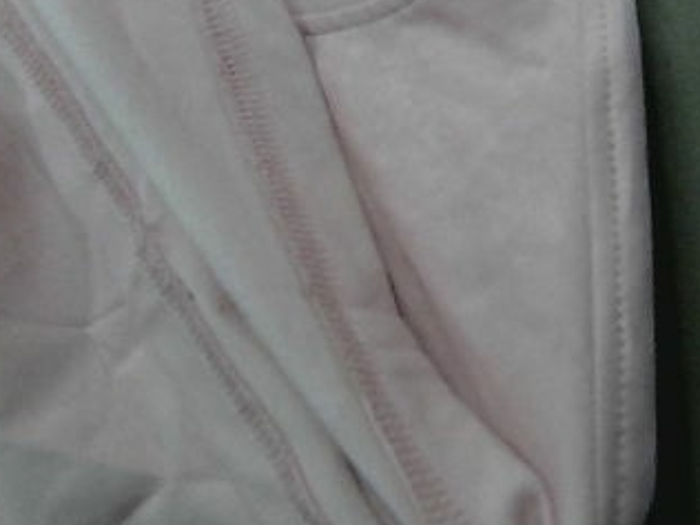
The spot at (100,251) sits 24.4 cm from the camera.
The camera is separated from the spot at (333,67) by 22.6 cm.
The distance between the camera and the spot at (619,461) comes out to 18.8 cm.
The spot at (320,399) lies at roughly 21.6 cm from the camera.
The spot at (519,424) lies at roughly 20.1 cm from the camera.
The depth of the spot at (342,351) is 21.6 cm.
